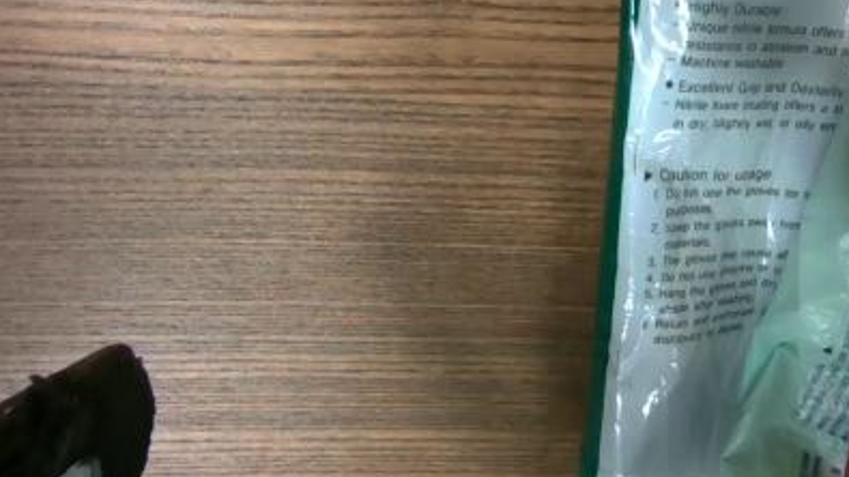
Question: Approach-axis distance from fingertips to the glove packet near 772,71, please.
A: 9.3 cm
B: 15.7 cm
C: 5.5 cm
D: 3.3 cm
Answer: C

Question: What lateral offset separates the glove packet near 772,71 from the gripper's fingertips?
A: 5.0 cm to the left
B: 5.0 cm to the right
Answer: B

